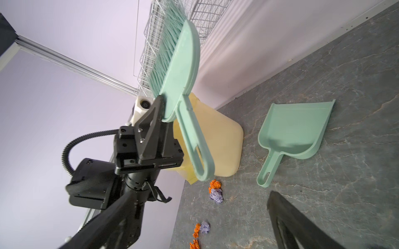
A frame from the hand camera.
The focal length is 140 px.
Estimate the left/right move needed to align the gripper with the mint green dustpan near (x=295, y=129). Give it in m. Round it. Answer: Roughly 0.22 m to the right.
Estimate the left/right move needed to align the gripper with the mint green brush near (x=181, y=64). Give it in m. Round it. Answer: Roughly 0.02 m to the left.
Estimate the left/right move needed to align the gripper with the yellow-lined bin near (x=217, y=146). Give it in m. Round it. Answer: Roughly 0.05 m to the right.
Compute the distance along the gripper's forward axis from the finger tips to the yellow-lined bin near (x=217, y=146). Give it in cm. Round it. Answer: 27 cm.
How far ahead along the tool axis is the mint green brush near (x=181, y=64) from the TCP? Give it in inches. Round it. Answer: 4 in in the pointing direction.
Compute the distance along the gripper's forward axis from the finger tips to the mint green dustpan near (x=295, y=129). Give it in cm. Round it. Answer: 22 cm in the pointing direction.
